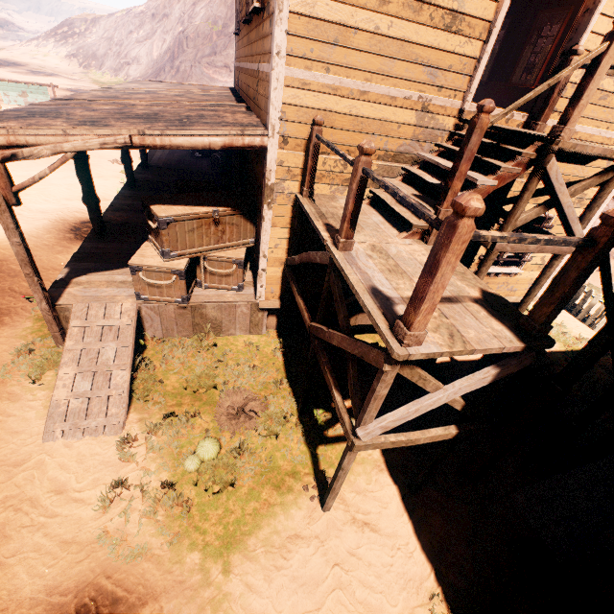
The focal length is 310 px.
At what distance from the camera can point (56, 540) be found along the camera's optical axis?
12.4 ft

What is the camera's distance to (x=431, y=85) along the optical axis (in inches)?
192

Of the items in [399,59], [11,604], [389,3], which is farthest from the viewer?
[399,59]

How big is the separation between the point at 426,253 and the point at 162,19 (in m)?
70.3

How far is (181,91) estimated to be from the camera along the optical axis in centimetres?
1009

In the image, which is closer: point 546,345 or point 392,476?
point 546,345

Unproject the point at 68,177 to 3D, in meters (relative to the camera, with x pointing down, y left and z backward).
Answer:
(-5.57, 10.30, -13.26)

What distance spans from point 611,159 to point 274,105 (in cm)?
475

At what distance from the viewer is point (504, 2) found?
434cm

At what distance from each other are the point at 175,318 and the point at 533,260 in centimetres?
883

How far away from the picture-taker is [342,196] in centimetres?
555

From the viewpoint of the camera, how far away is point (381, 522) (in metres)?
4.47

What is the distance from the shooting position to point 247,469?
4.72 meters

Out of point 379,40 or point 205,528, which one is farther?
point 379,40

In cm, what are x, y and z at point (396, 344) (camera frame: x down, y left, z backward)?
(30, -72, -246)

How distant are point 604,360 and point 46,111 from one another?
1396 centimetres

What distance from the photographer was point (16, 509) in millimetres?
3951

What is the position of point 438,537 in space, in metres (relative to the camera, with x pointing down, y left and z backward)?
(3.33, -1.90, -4.43)

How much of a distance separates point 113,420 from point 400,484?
15.5 feet

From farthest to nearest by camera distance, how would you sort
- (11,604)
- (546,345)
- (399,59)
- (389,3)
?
(399,59) → (389,3) → (11,604) → (546,345)

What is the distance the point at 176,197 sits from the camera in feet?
19.6

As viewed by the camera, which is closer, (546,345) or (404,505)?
(546,345)

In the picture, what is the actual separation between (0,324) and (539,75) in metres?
14.6
